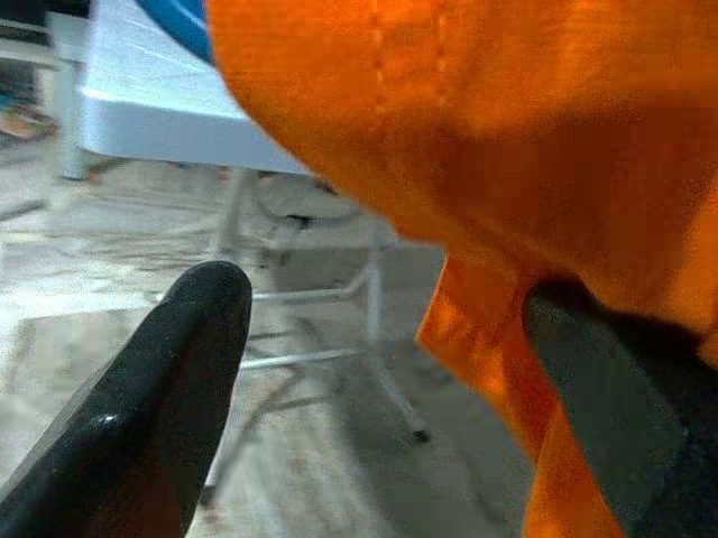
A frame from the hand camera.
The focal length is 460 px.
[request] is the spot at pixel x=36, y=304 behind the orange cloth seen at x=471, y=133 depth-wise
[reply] Yes.
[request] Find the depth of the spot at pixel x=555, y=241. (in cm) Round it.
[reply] It's about 7 cm away.
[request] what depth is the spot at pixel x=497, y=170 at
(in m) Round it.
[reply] About 0.06 m.
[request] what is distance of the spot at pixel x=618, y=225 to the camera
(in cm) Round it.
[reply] The depth is 6 cm.
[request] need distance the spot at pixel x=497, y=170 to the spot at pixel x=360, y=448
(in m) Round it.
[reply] I get 0.96 m.
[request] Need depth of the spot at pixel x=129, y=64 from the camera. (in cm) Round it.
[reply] The camera is 41 cm from the spot at pixel x=129, y=64.
